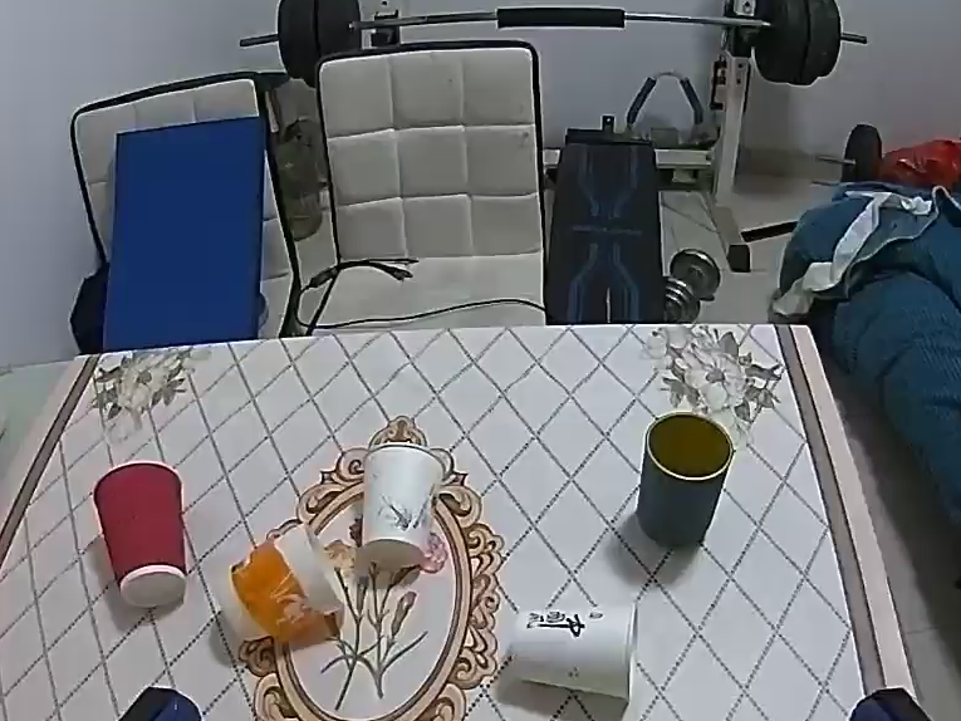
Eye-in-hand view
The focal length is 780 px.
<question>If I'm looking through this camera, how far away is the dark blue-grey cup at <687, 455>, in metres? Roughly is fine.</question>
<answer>That's 0.62 m.</answer>
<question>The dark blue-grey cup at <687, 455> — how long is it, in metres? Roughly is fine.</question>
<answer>0.11 m end to end.</answer>
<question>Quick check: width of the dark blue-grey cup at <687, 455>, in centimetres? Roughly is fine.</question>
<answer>6 cm, roughly.</answer>
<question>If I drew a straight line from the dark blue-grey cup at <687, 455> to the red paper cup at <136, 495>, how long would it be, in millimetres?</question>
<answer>472 mm or so.</answer>
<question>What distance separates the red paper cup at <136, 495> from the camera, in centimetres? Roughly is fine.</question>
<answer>Approximately 62 cm.</answer>
